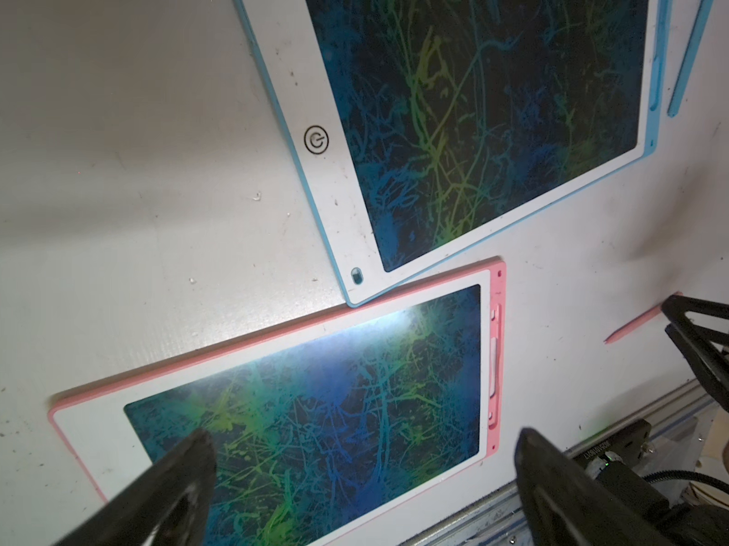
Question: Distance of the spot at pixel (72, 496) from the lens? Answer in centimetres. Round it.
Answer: Approx. 17 centimetres.

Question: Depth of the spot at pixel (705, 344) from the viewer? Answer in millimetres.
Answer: Approx. 238 millimetres.

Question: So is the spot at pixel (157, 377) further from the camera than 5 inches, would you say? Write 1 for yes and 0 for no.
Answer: 1

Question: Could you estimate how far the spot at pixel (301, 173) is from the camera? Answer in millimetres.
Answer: Approx. 165 millimetres.

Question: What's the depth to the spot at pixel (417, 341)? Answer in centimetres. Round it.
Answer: Approx. 23 centimetres.

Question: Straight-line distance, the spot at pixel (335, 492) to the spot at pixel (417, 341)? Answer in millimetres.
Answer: Approx. 131 millimetres.

